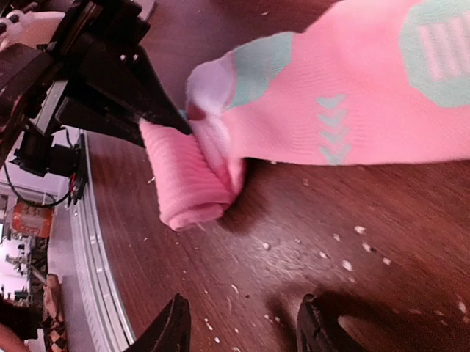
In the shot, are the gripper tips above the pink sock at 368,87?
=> no
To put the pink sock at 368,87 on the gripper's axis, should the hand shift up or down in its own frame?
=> up
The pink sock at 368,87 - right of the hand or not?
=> yes
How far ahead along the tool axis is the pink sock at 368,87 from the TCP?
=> approximately 3 cm
